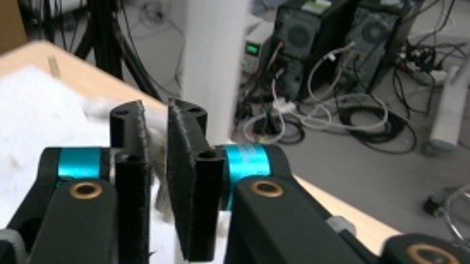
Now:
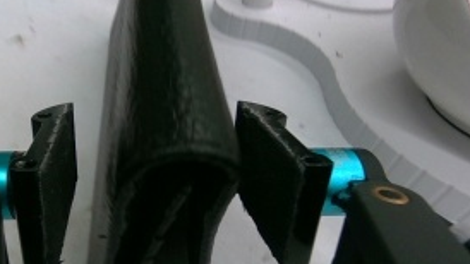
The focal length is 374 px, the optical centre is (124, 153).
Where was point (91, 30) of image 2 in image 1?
out of view
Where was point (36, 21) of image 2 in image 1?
out of view
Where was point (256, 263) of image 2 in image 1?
out of view
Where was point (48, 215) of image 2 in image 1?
on the gripper
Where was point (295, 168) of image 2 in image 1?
on the gripper
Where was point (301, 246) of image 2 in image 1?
on the gripper
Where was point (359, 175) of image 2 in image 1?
on the gripper
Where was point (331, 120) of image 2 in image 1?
out of view
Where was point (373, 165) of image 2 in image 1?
on the gripper
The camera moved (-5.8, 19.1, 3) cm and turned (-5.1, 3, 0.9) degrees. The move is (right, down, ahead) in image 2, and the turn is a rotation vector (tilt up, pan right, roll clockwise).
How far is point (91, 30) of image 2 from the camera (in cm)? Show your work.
Same point in image 1: out of view, so can't triangulate
Depth ≈ 26.0 cm
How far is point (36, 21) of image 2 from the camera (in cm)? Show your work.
Same point in image 1: out of view, so can't triangulate
Depth ≈ 27.2 cm
